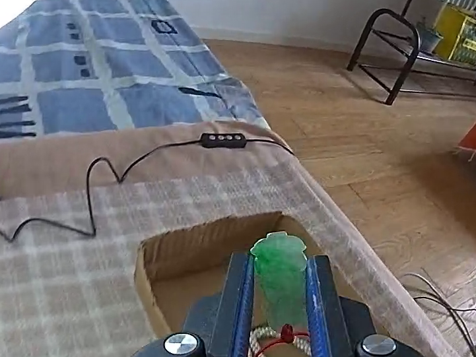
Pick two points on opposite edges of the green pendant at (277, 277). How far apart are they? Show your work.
True size ≈ 2.9 cm
Opposite edges: (277, 232), (279, 326)
Size in the image = √((279 − 277)² + (326 − 232)²) = 94 px
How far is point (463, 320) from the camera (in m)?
0.92
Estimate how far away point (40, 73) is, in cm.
62.1
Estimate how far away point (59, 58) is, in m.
0.68
